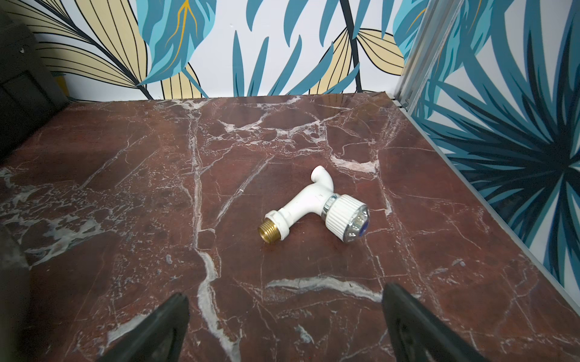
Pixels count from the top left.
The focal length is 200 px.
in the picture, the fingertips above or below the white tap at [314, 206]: below
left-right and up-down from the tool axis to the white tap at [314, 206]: right: 28 millimeters; down: 29 millimeters
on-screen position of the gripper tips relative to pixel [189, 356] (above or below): above
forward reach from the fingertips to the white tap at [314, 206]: 110 millimeters
